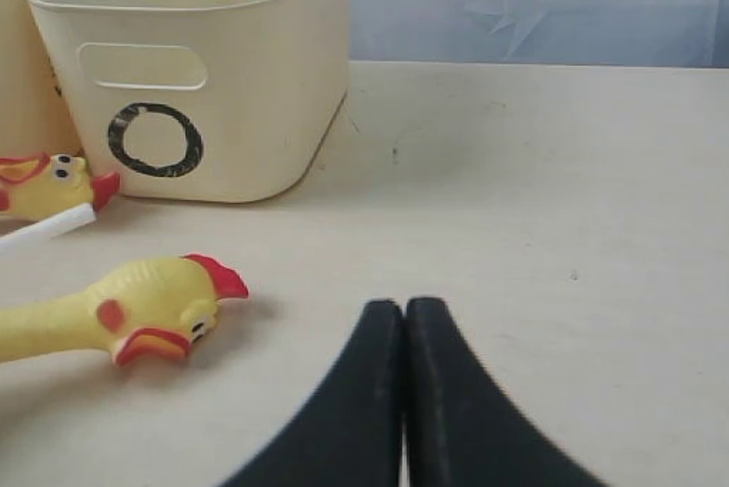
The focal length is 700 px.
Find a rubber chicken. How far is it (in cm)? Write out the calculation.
Location: (33, 187)
Opposite edges: (34, 156), (34, 220)
Size in pixels = 220 - 156 = 64 px
Actual size ≈ 4.3 cm
Depth = focal length × actual size / size in pixels = 700 × 4.3 / 64 = 47.0 cm
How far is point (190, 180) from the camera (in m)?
0.475
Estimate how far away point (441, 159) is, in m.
0.536
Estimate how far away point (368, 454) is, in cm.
7.2
